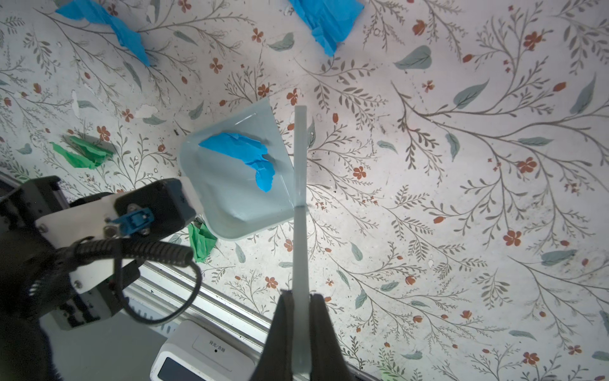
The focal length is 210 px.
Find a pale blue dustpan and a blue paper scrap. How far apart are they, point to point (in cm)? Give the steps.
Pale blue dustpan: pixel (242, 210), depth ≈ 27.4 cm
Blue paper scrap: pixel (235, 146), depth ≈ 24.2 cm
Offset in the image plane ≈ 7.2 cm
Depth offset = 27.4 - 24.2 = 3.2 cm
Distance = sqrt(offset in the image plane^2 + depth offset^2) = sqrt(7.2^2 + 3.2^2) = 7.9 cm
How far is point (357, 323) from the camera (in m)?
0.293
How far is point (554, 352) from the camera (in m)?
0.261
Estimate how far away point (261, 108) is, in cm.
23.8
